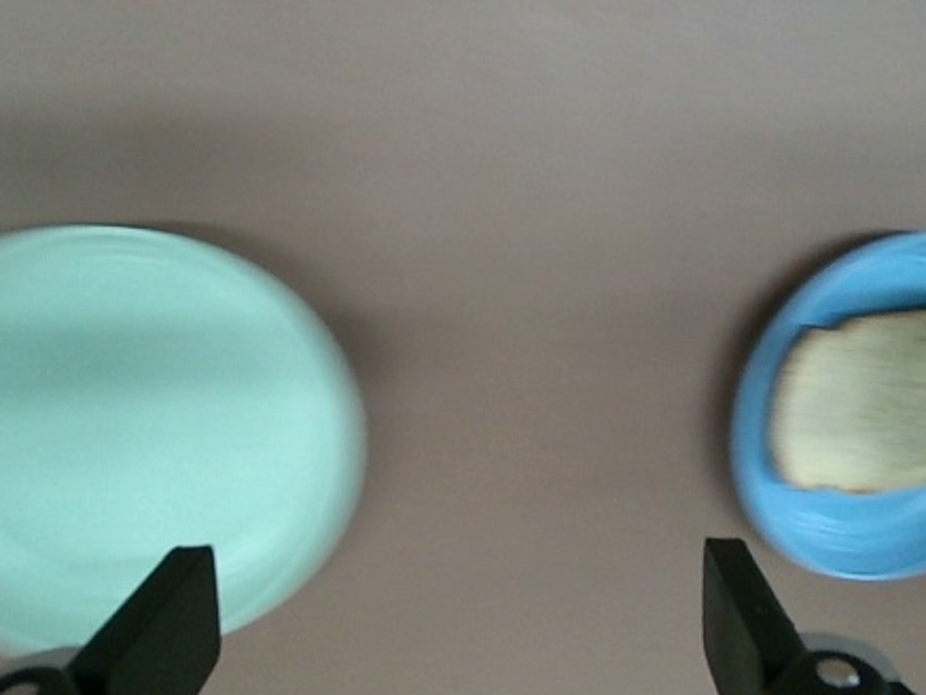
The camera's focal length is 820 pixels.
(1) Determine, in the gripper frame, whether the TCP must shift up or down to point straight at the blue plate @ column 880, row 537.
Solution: down
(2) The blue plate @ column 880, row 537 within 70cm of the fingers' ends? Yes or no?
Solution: yes
